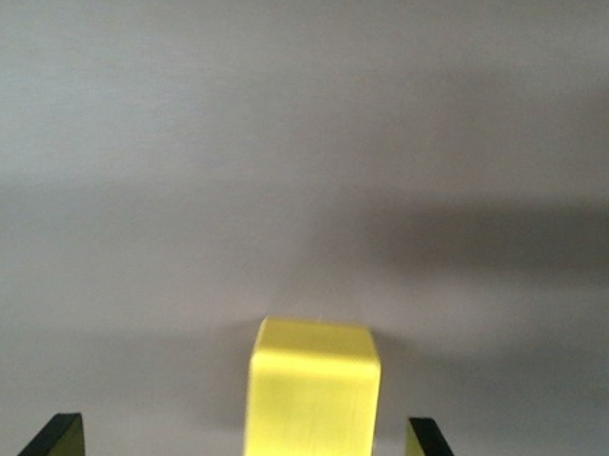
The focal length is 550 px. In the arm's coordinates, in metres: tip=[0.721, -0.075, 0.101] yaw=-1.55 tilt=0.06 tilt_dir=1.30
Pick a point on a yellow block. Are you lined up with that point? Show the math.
Yellow block: at (315, 372)
Going straight down, the gripper lands at: (263, 378)
Gap right in the image ≈ 0.019 m
Gap up in the image ≈ 0.002 m
Image right, in the arm's axes = (cos(yaw), sin(yaw)) = (cos(-1.55), sin(-1.55)) = (0.021, -1.000)
Image up, in the arm's axes = (-sin(yaw), cos(yaw)) = (1.000, 0.021)
Move = gap right * image right + gap up * image up = 0.019 * (0.021, -1.000) + 0.002 * (1.000, 0.021) = (0.002, -0.019) m
New position = tip + move = (0.721, -0.075) + (0.002, -0.019) = (0.723, -0.094) m
Length of the move = sqrt(0.002^2 + (-0.019)^2) = 0.019 m
Lined up (within 0.02 m)? 0.019 < 0.02, so yes
